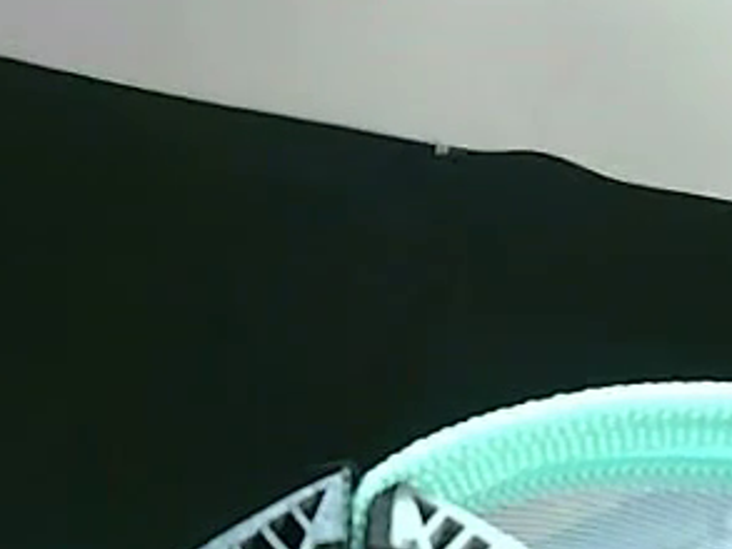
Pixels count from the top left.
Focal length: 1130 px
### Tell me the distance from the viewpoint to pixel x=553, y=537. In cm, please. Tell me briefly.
Close to 15.6 cm.

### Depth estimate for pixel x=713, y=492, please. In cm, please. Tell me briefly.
Looks like 15.2 cm.

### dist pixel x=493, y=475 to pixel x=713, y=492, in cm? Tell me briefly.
Around 3.1 cm.

